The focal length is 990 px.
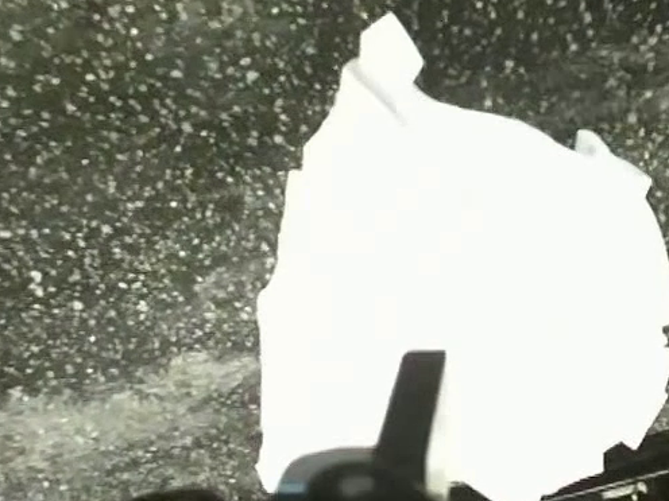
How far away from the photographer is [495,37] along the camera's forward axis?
27.2 centimetres

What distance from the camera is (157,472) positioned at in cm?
42.3

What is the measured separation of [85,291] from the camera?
354 millimetres

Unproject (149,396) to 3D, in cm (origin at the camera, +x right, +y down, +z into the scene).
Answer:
(-6.7, 5.5, 39.1)

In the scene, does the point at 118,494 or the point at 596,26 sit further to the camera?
the point at 118,494

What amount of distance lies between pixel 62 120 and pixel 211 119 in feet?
0.137

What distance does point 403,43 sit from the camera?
0.780 feet

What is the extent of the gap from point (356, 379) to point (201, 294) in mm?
64

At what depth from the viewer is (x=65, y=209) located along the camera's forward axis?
1.080 ft

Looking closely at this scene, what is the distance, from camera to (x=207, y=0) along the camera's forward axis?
27.4cm

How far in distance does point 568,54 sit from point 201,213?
0.414 ft

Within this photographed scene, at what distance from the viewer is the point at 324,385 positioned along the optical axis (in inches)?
13.07

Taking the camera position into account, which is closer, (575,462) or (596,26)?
(596,26)

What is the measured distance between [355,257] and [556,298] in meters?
0.061

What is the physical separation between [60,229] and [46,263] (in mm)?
17

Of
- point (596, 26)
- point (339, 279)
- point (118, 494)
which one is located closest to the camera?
point (596, 26)

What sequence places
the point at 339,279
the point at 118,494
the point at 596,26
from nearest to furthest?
the point at 596,26, the point at 339,279, the point at 118,494

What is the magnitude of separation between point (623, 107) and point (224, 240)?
13.5 cm

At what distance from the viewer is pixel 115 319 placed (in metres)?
0.363

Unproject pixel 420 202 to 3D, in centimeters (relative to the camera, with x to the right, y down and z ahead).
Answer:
(2.3, -1.3, 26.4)

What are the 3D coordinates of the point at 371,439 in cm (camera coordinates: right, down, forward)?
(1.3, 6.2, 32.5)

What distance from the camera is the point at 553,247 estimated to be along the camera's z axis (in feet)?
0.885
